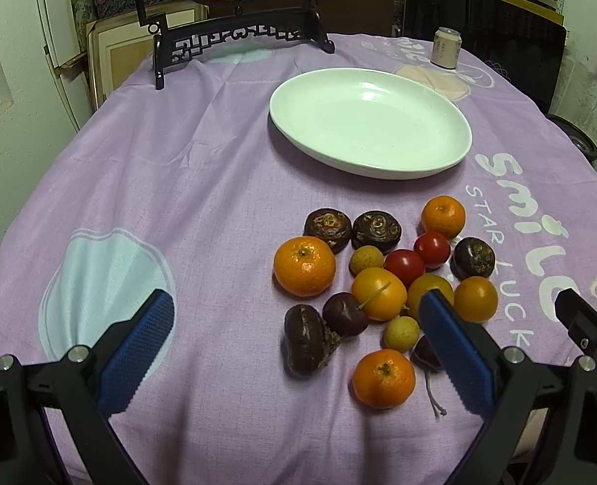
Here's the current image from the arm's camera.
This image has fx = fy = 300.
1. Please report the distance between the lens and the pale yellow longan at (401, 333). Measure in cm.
18 cm
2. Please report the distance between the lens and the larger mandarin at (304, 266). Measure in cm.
21 cm
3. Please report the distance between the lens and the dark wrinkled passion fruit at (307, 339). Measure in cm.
17 cm
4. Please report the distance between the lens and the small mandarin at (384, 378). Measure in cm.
16 cm
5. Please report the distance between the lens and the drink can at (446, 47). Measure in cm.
50 cm
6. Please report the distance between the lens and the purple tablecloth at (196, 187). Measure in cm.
29 cm
